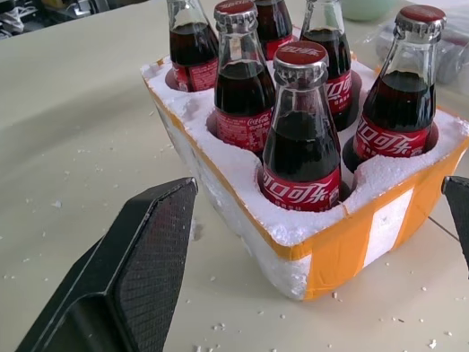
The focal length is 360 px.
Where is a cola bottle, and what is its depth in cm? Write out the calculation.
Pixel: (395, 124)
Edges: (382, 155), (440, 9)
Apparent size = √((440 - 382)² + (155 - 9)²) = 157 px
Real size ≈ 9.2 cm
Distance = focal length × real size / apparent size = 360 × 9.2 / 157 = 21.1 cm
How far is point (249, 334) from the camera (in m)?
0.253
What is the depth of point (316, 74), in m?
0.175
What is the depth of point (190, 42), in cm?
29.8
